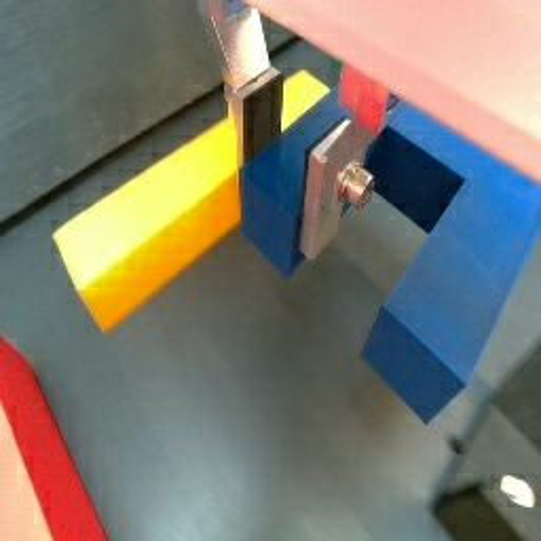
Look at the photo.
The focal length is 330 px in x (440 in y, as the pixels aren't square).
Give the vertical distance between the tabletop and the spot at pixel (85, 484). 0.0 centimetres
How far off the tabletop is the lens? 18.2 centimetres
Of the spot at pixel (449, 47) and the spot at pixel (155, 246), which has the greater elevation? The spot at pixel (449, 47)
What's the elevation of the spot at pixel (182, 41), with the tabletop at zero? 3.4 centimetres
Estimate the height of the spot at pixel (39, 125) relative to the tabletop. 3.2 centimetres
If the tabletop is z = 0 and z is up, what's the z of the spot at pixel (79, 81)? 4.0 centimetres
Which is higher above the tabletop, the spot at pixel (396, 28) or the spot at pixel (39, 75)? The spot at pixel (396, 28)
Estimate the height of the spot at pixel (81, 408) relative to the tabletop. 0.0 centimetres
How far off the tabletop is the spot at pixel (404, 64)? 14.7 centimetres
